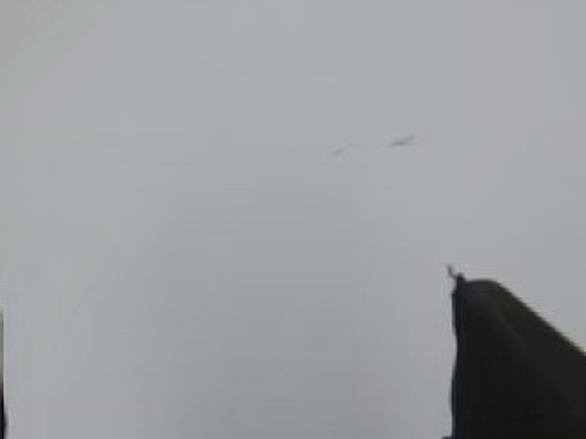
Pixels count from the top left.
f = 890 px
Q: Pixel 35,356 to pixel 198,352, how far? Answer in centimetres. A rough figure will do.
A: 7 centimetres
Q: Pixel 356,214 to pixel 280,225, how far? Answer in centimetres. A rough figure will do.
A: 4 centimetres
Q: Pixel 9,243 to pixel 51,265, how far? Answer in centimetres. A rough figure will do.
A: 2 centimetres
